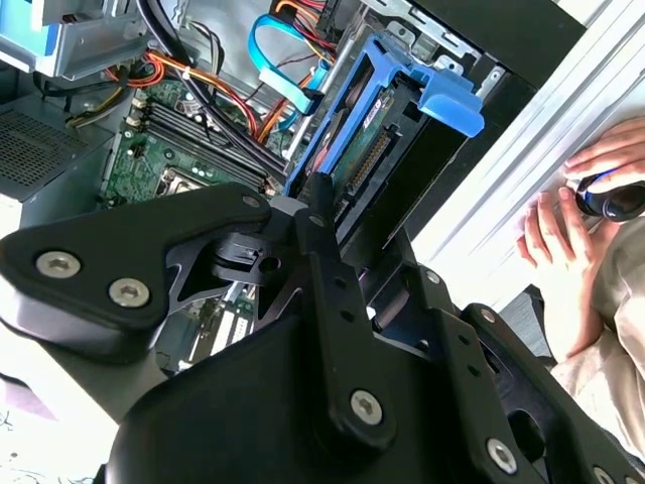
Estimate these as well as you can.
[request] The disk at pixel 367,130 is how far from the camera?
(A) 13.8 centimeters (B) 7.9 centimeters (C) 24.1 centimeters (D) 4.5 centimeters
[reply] (A)
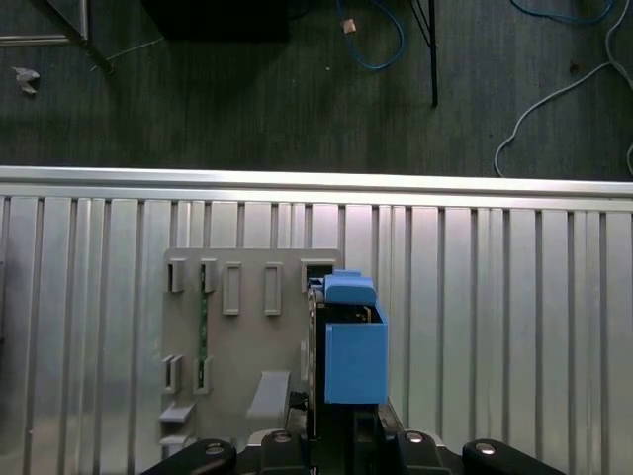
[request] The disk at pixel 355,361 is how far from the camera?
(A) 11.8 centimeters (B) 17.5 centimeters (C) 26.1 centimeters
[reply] (A)
